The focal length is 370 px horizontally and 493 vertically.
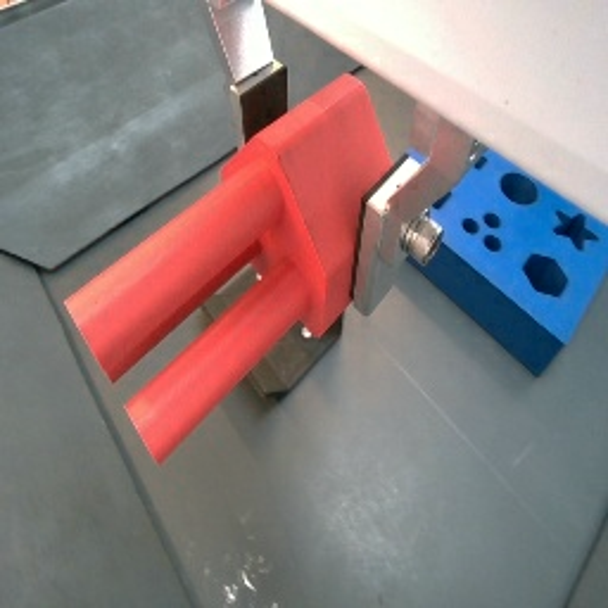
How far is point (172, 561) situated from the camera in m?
0.305

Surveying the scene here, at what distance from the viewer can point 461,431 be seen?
1.154 feet

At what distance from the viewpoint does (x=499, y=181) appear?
0.434 m

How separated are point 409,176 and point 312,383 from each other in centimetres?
27.9

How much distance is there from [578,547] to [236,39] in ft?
1.255

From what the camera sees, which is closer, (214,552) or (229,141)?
(214,552)

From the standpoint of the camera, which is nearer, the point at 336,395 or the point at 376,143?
the point at 376,143

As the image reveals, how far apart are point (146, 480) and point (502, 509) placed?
317 mm

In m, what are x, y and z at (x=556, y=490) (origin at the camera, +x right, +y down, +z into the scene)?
(0.232, 0.125, 0.327)

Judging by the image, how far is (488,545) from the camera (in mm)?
308

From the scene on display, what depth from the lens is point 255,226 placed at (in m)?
0.114

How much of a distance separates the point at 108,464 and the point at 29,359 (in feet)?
0.365

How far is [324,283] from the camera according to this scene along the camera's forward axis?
120 millimetres

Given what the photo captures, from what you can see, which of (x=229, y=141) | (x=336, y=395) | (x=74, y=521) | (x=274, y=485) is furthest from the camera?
(x=229, y=141)

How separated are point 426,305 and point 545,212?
0.501ft

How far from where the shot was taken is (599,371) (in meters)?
0.379

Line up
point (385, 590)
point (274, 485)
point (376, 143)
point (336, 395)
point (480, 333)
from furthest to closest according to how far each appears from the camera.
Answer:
point (480, 333) > point (336, 395) > point (274, 485) > point (385, 590) > point (376, 143)

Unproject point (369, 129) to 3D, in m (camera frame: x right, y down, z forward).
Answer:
(0.025, -0.045, 0.127)

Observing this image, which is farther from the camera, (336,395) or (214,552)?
(336,395)

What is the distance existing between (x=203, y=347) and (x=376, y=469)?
0.265 m

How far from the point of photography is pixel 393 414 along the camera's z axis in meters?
0.360

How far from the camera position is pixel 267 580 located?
298 mm

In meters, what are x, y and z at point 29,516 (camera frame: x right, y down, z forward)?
(-0.189, 0.113, 0.259)
